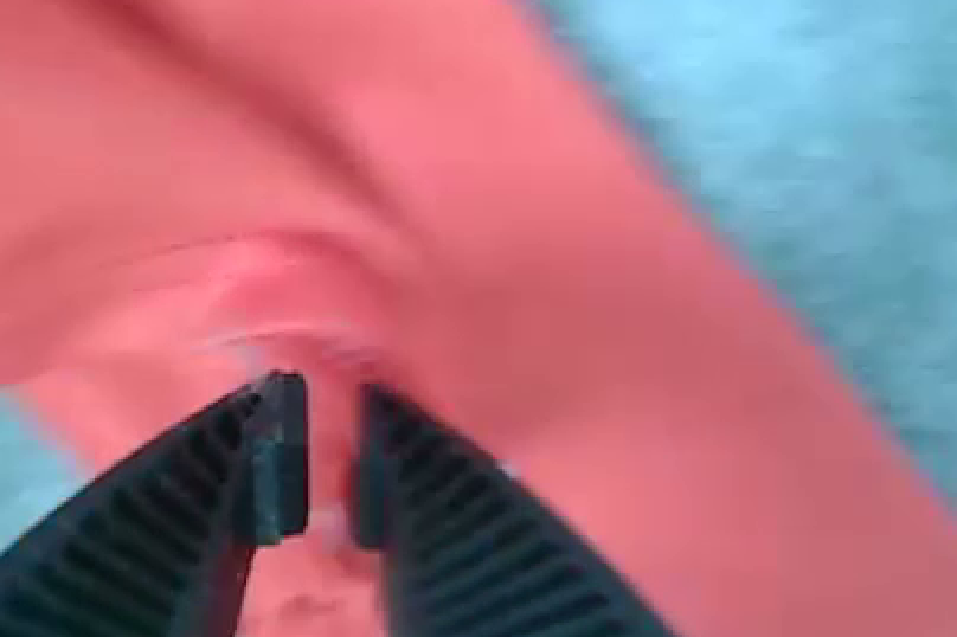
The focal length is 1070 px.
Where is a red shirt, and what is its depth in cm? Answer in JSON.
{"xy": [316, 91], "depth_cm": 15.9}
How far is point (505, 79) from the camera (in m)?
0.160
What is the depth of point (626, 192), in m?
0.170
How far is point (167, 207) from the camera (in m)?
0.161
